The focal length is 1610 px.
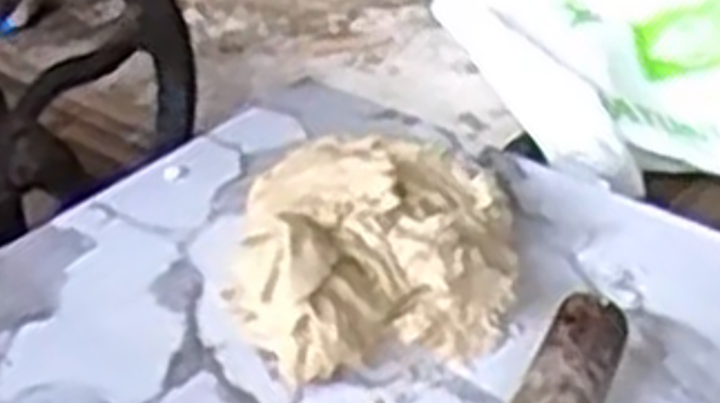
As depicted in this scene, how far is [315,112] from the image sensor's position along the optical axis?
944 mm

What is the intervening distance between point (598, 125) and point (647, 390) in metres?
0.498

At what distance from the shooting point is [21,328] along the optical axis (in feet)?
2.578

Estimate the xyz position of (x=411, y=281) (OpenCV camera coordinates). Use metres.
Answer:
(0.024, 0.037, 0.744)

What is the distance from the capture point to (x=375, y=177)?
783mm

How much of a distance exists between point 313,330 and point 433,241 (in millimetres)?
74

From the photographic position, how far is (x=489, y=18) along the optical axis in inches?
54.48

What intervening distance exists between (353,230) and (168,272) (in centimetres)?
11.7

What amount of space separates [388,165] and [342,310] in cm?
9.2

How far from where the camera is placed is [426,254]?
745 millimetres

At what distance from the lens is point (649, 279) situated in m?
0.799

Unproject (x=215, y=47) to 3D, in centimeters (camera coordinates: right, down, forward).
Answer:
(-13.0, -13.9, 145.5)

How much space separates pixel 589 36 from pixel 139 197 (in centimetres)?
53.3

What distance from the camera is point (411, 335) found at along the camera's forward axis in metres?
0.744

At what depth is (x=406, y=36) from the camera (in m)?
1.475

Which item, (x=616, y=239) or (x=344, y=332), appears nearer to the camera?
(x=344, y=332)

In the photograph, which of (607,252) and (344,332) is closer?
(344,332)

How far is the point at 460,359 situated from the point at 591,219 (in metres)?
0.135

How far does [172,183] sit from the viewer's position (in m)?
0.893

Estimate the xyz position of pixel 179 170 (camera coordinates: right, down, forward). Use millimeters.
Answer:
(-100, -18, 905)
